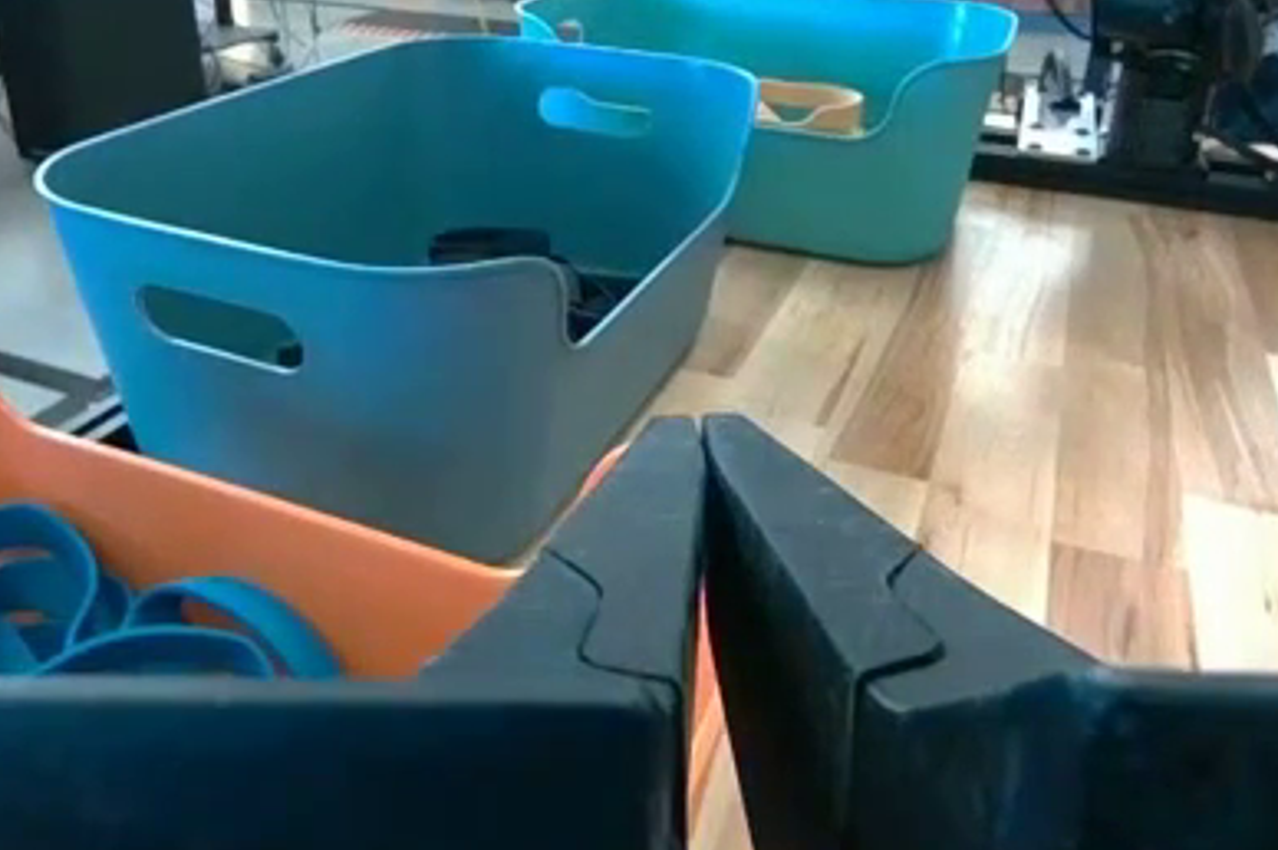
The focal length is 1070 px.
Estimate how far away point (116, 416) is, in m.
0.387
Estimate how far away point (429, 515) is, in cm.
32.1
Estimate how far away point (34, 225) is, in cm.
292.6
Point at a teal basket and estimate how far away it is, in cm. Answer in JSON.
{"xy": [357, 377], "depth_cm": 29.3}
